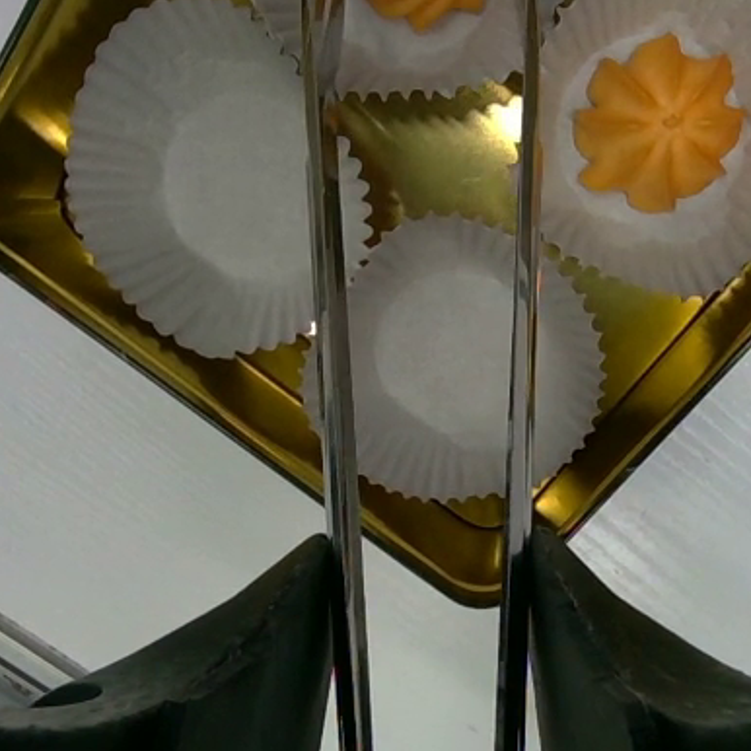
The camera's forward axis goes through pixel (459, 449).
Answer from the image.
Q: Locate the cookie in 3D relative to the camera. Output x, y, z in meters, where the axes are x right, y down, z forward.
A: 0.051, -0.083, 0.193
